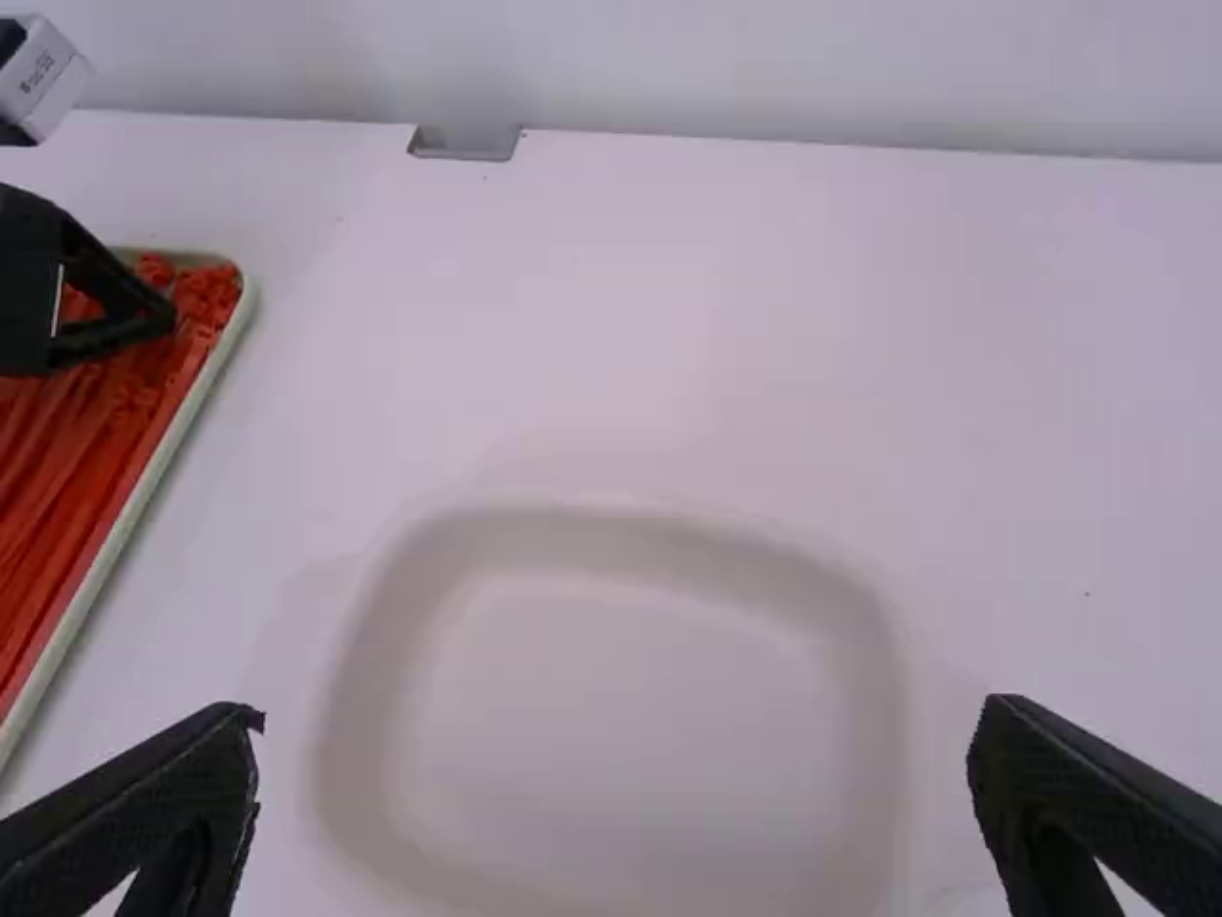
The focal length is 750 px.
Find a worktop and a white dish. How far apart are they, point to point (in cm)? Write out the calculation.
Worktop: pixel (802, 249), depth ≈ 38.4 cm
White dish: pixel (573, 526), depth ≈ 27.8 cm
Offset in the image plane ≈ 17.4 cm
Depth offset = 38.4 - 27.8 = 10.6 cm
Straight-line distance = √(offset in the image plane² + depth offset²) = √(17.4² + 10.6²) = 20.4 cm
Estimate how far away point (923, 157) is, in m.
0.417
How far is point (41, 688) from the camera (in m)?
0.280
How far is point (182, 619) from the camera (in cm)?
29.7
